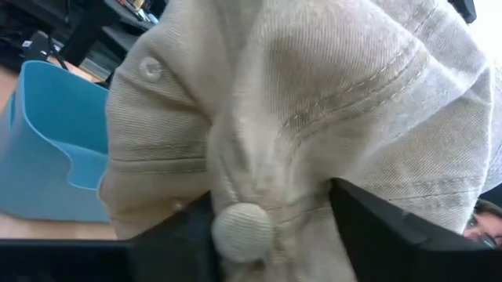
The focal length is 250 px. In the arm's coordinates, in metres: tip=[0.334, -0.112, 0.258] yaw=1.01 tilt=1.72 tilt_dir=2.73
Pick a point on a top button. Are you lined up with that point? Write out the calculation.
Top button: pixel (241, 232)
Going straight down, the gripper lands at: (276, 187)
Error right in the image ≈ -0.009 m
Error up in the image ≈ -0.037 m
Image right, in the arm's axes = (cos(yaw), sin(yaw)) = (cos(1.01), sin(1.01)) = (0.532, 0.847)
Image up, in the arm's axes = (-sin(yaw), cos(yaw)) = (-0.847, 0.532)
Move = error right · image right + error up · image up = -0.009 · (0.532, 0.847) + (-0.037) · (-0.847, 0.532) = (0.027, -0.027) m
New position = tip + move = (0.334, -0.112) + (0.027, -0.027) = (0.361, -0.139) m
Length of the move = √(0.027² + (-0.027)²) = 0.038 m
Lined up (within 0.02 m)? 0.038 ≥ 0.02, so no
